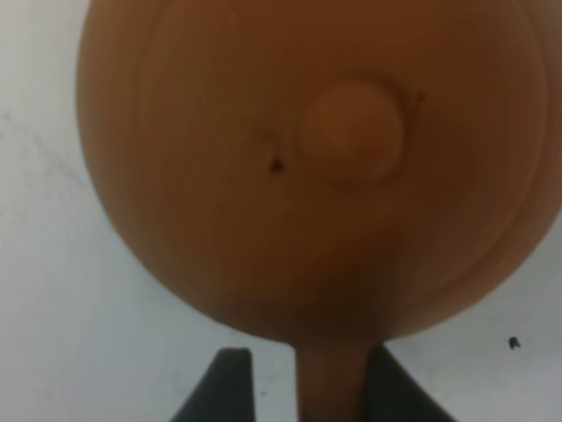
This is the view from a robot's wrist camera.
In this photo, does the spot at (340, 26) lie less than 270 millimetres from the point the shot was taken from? Yep
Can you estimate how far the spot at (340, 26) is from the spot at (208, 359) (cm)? 9.9 centimetres
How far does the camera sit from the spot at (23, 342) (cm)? 17.3 centimetres
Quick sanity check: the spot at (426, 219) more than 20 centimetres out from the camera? Nope
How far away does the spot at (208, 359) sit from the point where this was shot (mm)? 171 millimetres
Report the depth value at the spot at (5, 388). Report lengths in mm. 177 millimetres
